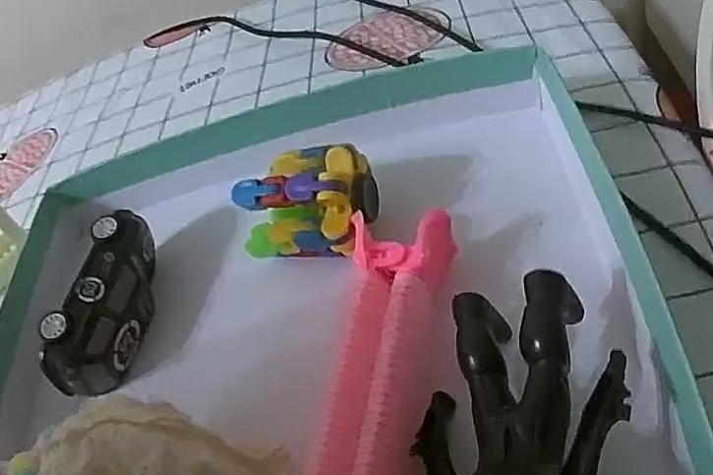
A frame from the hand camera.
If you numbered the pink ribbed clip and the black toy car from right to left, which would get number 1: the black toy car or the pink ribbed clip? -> the pink ribbed clip
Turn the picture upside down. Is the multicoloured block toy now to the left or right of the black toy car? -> left
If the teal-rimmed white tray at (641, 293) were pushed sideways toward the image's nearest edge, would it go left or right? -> right
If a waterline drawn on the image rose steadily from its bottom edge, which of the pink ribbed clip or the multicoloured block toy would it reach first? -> the pink ribbed clip
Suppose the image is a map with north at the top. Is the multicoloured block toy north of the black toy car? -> yes
